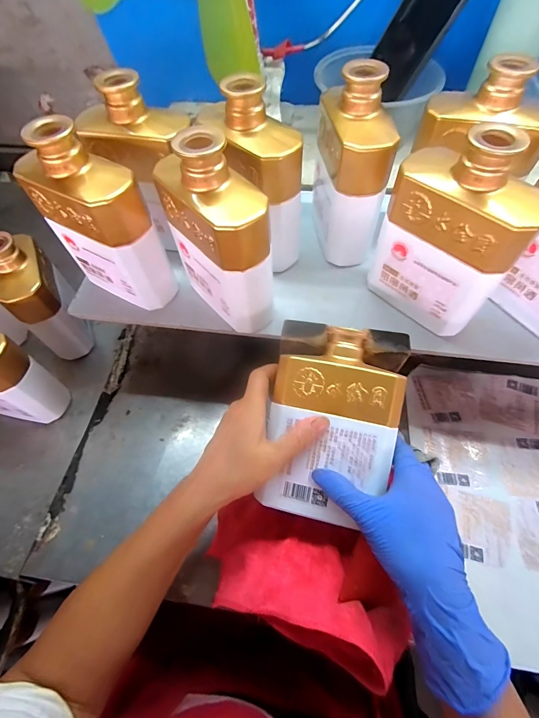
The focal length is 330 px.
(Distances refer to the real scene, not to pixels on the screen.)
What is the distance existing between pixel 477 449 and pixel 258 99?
16.91 inches

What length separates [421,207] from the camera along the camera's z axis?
0.264m

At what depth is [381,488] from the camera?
0.275m

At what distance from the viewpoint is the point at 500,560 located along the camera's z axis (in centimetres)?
34.2

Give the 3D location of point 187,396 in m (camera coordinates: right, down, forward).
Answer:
(-0.110, 0.050, 0.446)

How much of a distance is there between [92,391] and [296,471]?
320 mm

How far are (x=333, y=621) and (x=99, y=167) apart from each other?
409 mm

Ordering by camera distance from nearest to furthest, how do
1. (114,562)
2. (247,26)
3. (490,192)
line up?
(490,192), (114,562), (247,26)

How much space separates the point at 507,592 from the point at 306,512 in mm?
231

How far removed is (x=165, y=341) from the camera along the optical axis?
48.5cm

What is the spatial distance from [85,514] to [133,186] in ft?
1.130

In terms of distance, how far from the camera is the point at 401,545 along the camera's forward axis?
240 millimetres

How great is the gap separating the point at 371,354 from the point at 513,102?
0.799 feet

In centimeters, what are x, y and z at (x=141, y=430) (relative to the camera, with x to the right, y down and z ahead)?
(-16.2, 9.1, 42.3)

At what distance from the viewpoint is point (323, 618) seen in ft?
0.864

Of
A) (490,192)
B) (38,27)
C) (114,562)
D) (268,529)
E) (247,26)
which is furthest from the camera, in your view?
(38,27)

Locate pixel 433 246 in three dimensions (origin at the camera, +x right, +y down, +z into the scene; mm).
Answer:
(137, -94, 279)

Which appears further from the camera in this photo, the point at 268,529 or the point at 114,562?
the point at 268,529

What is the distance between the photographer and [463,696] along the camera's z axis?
0.676 feet

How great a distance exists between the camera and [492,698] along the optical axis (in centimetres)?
20.1

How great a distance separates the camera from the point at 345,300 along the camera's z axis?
1.197 feet

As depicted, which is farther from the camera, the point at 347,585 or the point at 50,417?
the point at 50,417
